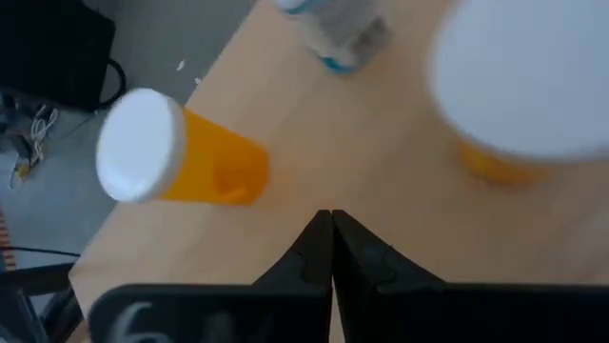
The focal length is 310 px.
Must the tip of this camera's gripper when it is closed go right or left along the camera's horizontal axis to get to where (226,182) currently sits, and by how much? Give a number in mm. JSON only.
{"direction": "left", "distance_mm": 45}

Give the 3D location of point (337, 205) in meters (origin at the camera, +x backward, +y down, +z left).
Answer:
(-0.142, 0.014, -0.014)

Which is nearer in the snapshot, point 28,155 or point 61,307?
point 61,307

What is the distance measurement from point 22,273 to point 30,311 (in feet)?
0.18

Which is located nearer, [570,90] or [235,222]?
[570,90]

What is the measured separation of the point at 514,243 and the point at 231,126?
0.477ft

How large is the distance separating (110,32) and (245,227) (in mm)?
2357

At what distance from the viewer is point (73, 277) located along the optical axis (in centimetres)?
22.3

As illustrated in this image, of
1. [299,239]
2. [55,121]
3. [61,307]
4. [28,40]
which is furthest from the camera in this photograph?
[55,121]

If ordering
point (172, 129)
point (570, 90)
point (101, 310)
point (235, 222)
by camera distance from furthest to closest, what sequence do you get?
point (235, 222)
point (172, 129)
point (570, 90)
point (101, 310)

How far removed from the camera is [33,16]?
1.75 m

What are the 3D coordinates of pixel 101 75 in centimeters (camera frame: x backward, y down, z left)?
(-190.8, -61.8, 128.3)

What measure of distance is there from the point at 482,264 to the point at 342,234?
6.5 cm

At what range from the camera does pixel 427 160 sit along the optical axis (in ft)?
0.42

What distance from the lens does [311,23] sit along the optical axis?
0.352 feet

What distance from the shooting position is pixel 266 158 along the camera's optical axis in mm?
162

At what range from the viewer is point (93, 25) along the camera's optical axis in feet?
6.36

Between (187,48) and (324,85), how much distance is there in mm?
1596

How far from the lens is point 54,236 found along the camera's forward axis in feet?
6.04

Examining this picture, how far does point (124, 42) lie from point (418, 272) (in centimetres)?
220.3

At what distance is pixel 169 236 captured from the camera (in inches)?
7.32

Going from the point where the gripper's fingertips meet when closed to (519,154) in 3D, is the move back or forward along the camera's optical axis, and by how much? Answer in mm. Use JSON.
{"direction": "back", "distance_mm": 51}

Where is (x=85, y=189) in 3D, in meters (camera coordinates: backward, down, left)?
(-1.767, 0.083, 1.281)

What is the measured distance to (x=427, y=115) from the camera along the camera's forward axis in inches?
5.12

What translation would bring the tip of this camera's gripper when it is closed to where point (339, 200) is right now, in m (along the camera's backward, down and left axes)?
(-0.032, -0.007, -0.005)

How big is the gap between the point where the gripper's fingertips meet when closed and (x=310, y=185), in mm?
43

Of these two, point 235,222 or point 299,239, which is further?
point 235,222
